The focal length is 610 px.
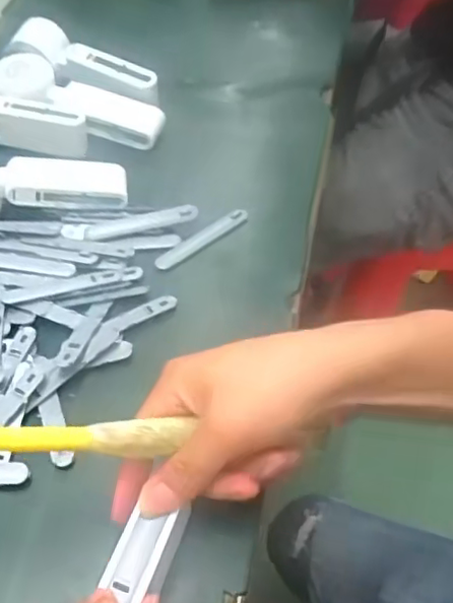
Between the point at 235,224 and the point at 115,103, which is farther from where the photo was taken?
the point at 115,103

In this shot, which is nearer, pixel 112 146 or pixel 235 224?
pixel 235 224

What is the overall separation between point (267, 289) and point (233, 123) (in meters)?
0.206

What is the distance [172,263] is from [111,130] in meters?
0.171

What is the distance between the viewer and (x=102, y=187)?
1.767 feet

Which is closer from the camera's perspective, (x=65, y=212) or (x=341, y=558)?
(x=65, y=212)

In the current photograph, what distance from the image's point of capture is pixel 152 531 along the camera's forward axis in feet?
1.022

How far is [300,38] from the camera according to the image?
0.762 m

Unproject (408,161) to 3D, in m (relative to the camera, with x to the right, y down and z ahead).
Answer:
(0.224, -0.172, 0.876)

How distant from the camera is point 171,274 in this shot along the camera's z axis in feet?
1.624

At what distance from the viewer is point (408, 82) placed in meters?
0.917

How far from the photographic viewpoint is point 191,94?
2.182 feet

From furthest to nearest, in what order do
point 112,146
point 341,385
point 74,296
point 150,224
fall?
1. point 112,146
2. point 150,224
3. point 74,296
4. point 341,385

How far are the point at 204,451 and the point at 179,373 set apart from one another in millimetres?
47

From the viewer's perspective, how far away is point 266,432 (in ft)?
1.060

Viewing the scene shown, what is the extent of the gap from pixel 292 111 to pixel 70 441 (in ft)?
1.437

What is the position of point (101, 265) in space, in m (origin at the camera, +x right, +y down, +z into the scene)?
(-0.102, -0.028, 0.491)

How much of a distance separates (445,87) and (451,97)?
0.019 m

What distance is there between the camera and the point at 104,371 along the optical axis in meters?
0.431

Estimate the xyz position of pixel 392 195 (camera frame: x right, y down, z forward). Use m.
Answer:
(0.207, -0.131, 0.880)

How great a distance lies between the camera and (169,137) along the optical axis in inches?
23.62

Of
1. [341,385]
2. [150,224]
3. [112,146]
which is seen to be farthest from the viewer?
[112,146]

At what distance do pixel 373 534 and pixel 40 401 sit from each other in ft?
1.343
